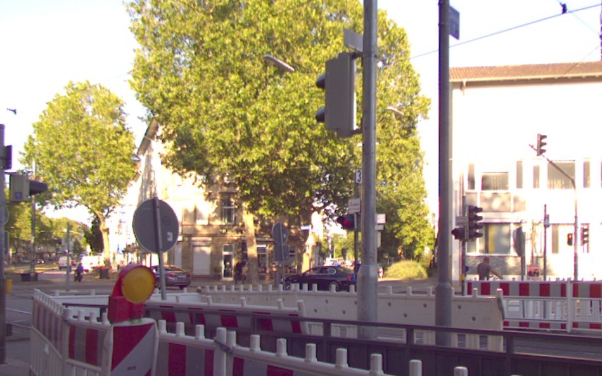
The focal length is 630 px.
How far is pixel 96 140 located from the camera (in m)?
58.3

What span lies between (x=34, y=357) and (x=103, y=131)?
171 feet

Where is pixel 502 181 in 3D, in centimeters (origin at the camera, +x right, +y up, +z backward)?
(1285, 34, -4022)

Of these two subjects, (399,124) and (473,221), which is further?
(399,124)

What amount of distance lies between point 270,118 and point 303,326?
29.9 meters

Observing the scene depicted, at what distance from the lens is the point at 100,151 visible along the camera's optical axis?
57.8 m

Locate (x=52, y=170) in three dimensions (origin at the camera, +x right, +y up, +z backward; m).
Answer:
(-24.35, 1.58, -62.74)

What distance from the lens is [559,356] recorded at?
974 centimetres

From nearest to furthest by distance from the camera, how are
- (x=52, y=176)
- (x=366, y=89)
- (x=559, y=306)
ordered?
(x=366, y=89)
(x=559, y=306)
(x=52, y=176)

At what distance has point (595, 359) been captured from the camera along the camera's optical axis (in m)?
9.48

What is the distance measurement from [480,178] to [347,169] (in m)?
10.4

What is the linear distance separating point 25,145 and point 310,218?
3258cm

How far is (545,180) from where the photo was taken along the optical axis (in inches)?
1460

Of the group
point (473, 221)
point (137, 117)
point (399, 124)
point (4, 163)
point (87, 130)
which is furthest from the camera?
point (87, 130)

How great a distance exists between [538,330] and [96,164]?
66.5 meters

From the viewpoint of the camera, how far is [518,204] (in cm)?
3730

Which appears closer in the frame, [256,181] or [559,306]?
[559,306]

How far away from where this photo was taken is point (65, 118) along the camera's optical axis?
6203cm

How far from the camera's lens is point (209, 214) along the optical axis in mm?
53495

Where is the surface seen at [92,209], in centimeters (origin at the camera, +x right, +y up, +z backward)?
(-1978, -203, -6031)

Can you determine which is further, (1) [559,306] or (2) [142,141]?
(2) [142,141]

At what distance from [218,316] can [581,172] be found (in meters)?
35.7

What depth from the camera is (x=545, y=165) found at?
37181mm
